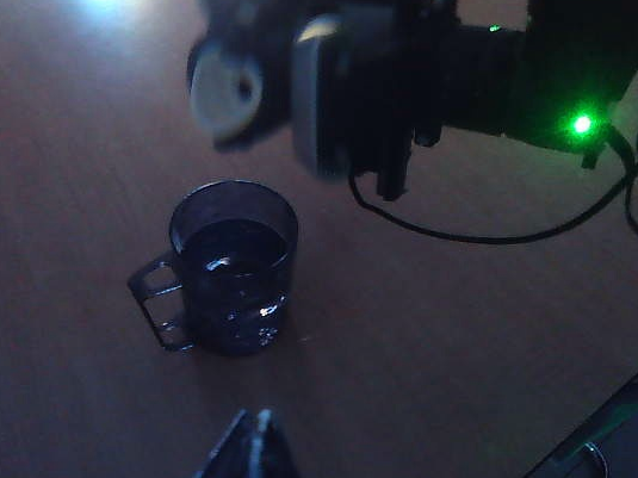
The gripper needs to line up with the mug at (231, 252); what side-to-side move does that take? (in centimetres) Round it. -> left 4
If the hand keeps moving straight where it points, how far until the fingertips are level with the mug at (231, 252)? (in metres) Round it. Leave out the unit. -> 0.15
